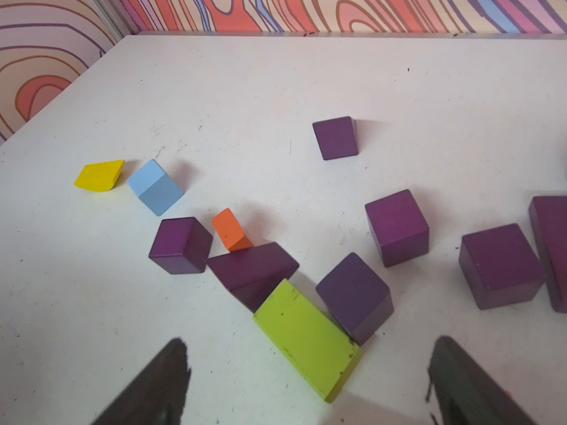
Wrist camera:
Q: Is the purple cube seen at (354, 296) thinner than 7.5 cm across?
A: Yes
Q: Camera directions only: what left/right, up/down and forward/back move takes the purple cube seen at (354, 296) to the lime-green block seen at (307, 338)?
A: 2.6 cm left / 2.5 cm down / 0.9 cm forward
